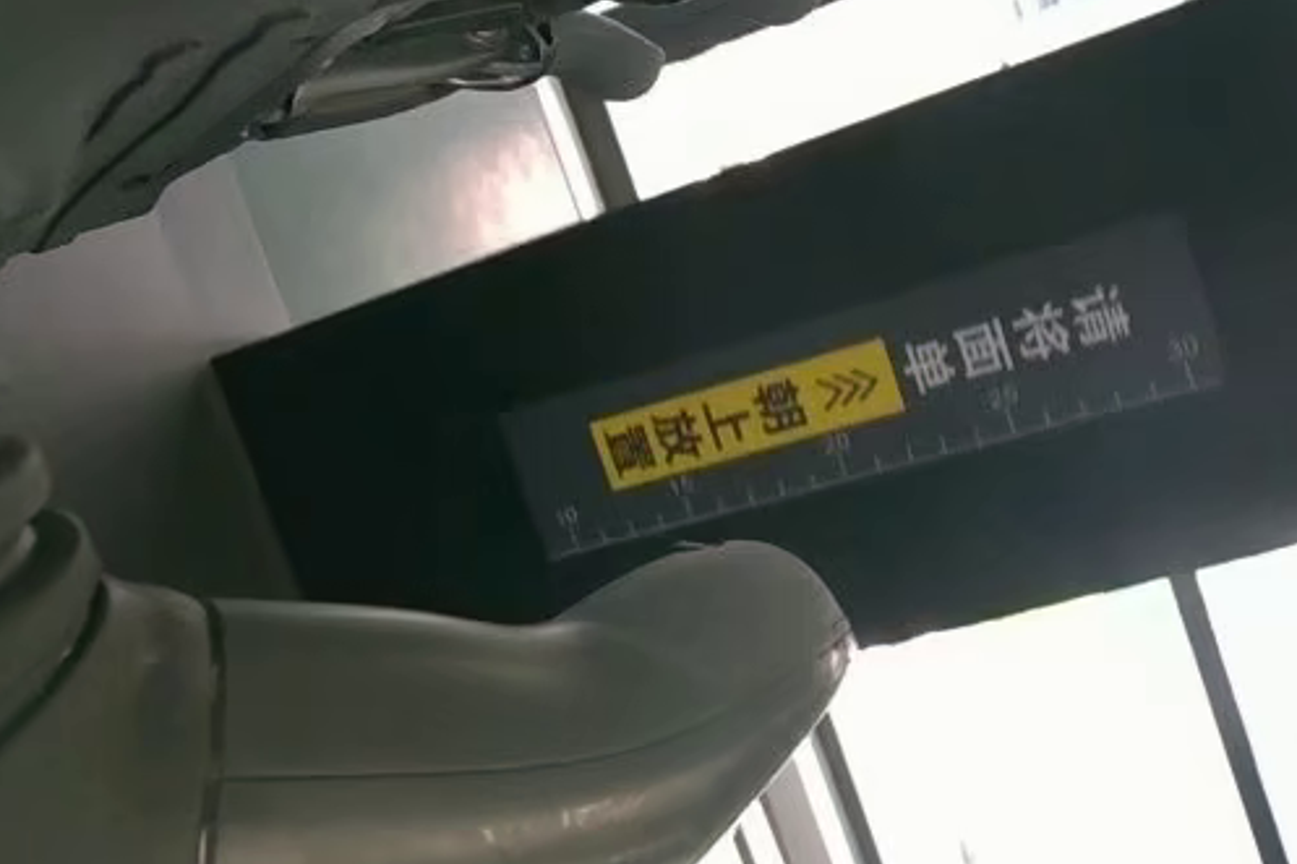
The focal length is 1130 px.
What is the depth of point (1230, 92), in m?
0.26
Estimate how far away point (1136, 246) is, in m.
0.27
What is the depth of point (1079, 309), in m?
0.28
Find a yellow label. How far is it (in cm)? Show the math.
Location: (820, 392)
Edge pixels: (600, 458), (894, 374)
Apparent size = √((894 - 600)² + (458 - 374)²) = 306 px
Physical size ≈ 8.5 cm
Distance from the camera = focal length · physical size / apparent size = 1130 · 8.5 / 306 = 31.4 cm
